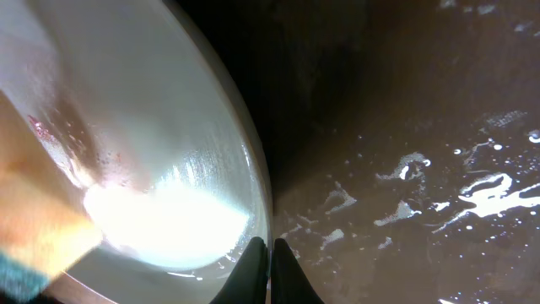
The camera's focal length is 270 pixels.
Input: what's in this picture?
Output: A shiny pale dish with reddish specks sits by a wet dark brown surface, with a blurry orange-yellow and teal object at the left and black gripper tips at the bottom.
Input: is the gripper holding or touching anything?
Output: The black gripper tips appear to be at the rim of the pale dish.
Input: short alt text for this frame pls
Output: Pale dish beside wet brown surface
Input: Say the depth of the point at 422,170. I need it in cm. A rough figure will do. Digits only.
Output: 8
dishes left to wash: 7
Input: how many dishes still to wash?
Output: 7 dishes
